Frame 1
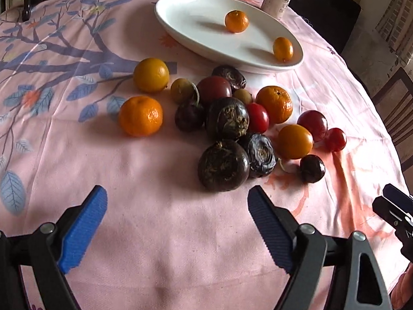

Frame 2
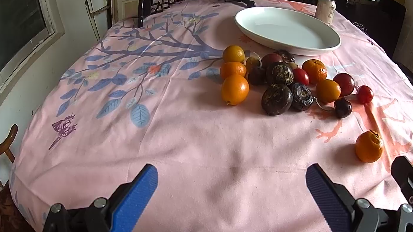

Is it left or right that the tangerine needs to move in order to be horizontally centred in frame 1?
right
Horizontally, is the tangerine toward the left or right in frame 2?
right
